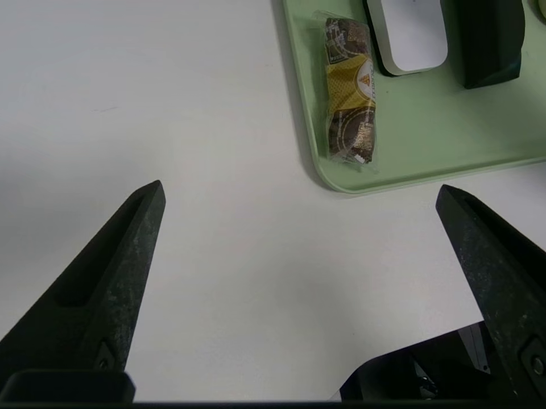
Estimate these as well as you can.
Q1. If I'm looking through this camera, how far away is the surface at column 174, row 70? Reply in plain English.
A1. Seen from the camera, the surface at column 174, row 70 lies at a depth of 281 mm.

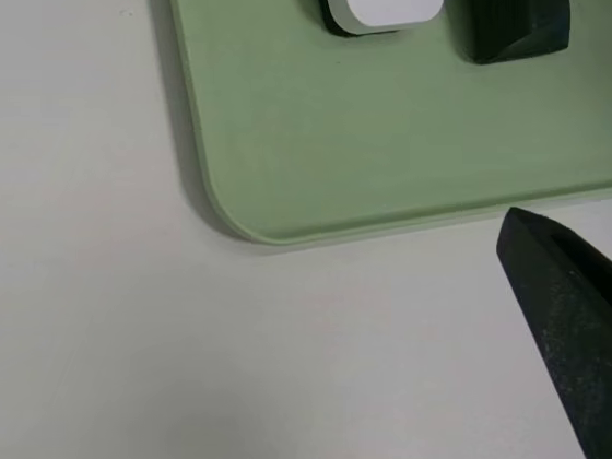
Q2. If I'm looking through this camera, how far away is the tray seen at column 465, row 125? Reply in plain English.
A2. Seen from the camera, the tray seen at column 465, row 125 lies at a depth of 399 mm.

